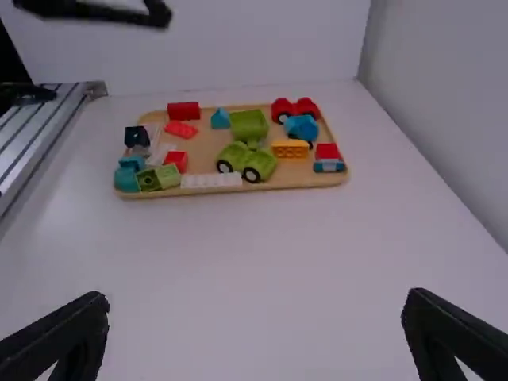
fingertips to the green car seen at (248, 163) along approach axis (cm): 39.4
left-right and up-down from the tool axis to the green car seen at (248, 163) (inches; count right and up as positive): [-0.5, -3.9]
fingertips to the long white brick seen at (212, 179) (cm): 40.5
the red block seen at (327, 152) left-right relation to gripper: right
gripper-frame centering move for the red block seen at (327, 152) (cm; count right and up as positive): [11.7, -9.0]
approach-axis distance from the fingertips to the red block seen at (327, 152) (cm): 42.5
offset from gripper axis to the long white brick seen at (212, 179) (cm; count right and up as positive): [-6.9, -12.1]
